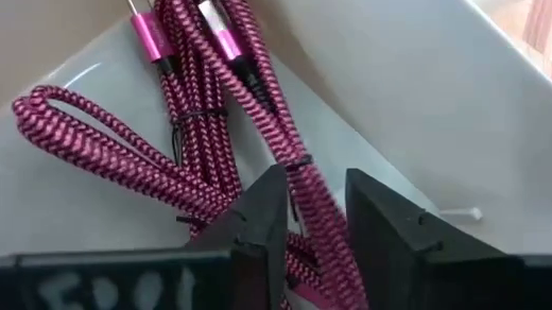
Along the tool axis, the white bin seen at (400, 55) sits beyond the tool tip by 1.7 cm.
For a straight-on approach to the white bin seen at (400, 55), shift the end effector 2.6 cm to the right and 3.8 cm up.
